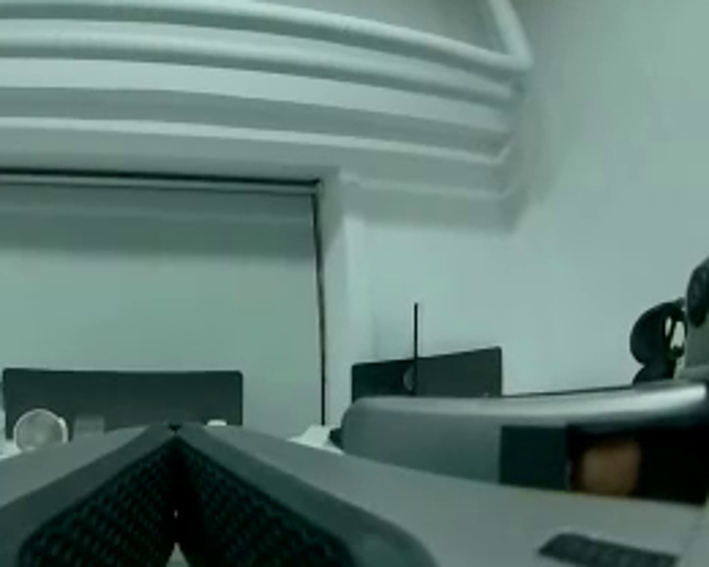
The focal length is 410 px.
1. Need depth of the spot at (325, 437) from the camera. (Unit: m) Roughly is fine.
Around 1.38 m.
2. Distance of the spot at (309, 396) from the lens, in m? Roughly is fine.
Somewhere near 1.78 m.
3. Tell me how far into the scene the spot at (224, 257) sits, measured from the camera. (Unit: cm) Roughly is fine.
About 165 cm.
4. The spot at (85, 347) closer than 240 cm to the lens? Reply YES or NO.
YES.
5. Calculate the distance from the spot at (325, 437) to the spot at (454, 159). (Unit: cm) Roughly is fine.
The distance is about 143 cm.
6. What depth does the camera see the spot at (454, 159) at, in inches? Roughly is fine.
83 in, roughly.
